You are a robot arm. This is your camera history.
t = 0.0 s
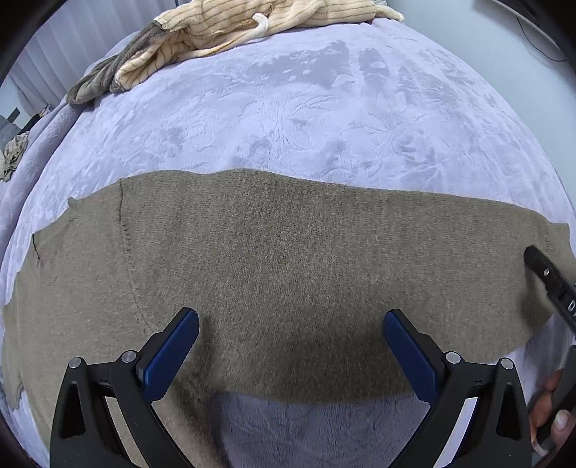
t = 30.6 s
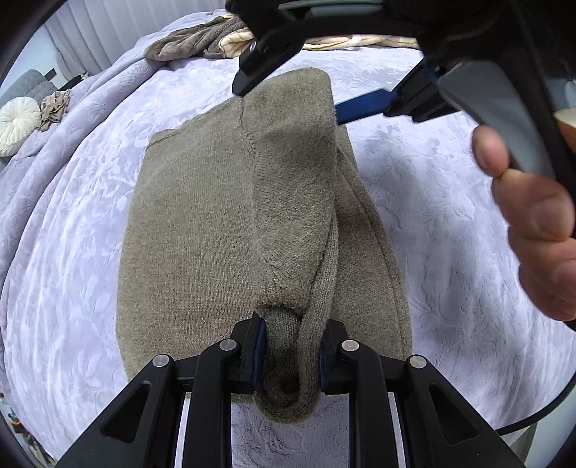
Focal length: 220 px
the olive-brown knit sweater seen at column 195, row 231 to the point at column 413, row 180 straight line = 207 millimeters
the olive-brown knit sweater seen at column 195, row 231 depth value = 138 millimeters
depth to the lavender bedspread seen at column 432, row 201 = 187 millimeters
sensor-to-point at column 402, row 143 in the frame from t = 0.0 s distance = 157 millimeters
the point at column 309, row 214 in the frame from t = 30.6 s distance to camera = 108 millimeters
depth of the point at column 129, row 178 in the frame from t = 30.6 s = 226 millimeters
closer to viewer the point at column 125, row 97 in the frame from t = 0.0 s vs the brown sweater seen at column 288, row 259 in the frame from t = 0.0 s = the brown sweater seen at column 288, row 259 in the frame from t = 0.0 s
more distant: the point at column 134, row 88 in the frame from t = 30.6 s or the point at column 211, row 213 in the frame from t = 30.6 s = the point at column 134, row 88 in the frame from t = 30.6 s
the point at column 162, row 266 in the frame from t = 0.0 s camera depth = 134 millimeters
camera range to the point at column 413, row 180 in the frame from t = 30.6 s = 196 millimeters
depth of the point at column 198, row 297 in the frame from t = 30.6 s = 121 millimeters
